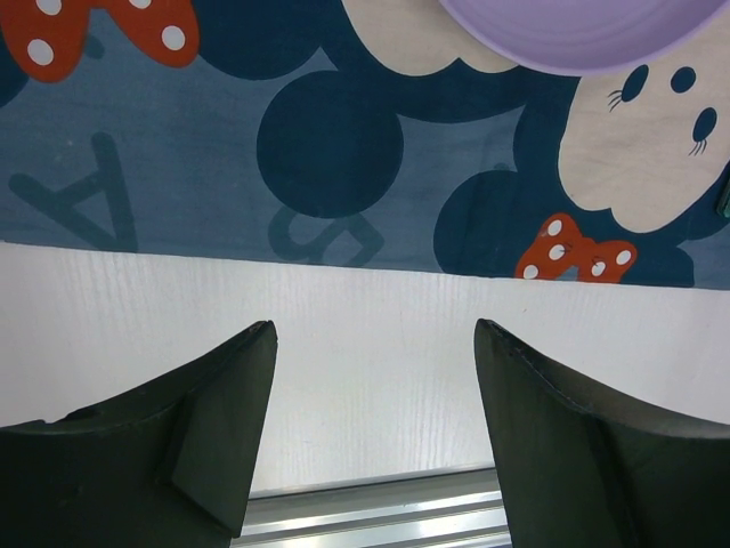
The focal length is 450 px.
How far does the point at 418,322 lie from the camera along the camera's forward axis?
0.27 m

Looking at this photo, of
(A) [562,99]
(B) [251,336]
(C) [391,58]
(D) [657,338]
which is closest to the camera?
(B) [251,336]

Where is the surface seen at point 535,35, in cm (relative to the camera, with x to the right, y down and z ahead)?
(8.0, -11.5, 21.4)

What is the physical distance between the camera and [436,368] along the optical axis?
0.947ft

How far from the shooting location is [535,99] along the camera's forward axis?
23.2cm

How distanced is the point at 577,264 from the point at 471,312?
0.07 m

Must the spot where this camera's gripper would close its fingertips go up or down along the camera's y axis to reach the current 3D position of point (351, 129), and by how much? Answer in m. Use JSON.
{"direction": "up", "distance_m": 0.091}

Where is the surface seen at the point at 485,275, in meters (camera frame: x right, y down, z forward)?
(0.068, 0.001, 0.266)

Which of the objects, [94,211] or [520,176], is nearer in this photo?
[94,211]

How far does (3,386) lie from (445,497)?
0.29m

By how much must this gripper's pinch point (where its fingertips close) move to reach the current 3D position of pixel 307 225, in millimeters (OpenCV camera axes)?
(-34, -45, 87)

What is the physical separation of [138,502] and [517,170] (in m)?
0.23

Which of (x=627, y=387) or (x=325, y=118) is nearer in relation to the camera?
(x=325, y=118)

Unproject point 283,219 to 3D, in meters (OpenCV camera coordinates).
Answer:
(-0.046, -0.029, 0.232)

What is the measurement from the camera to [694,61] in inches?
9.43

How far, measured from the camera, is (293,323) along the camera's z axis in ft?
0.85

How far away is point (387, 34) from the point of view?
0.21 meters

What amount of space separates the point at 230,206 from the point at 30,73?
9.8 cm

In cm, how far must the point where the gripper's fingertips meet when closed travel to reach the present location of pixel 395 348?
13.2

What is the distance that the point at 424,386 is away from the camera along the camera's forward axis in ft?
0.96

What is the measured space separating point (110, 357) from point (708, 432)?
0.27 meters

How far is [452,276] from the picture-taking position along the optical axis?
265 millimetres

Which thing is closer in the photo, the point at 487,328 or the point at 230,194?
the point at 487,328

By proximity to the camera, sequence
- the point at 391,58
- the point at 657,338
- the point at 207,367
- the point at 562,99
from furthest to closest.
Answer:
1. the point at 657,338
2. the point at 562,99
3. the point at 391,58
4. the point at 207,367

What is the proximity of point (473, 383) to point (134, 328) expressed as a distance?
0.694ft

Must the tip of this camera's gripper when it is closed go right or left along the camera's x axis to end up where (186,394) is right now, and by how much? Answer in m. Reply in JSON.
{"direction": "left", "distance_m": 0.037}

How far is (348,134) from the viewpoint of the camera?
22.2 cm
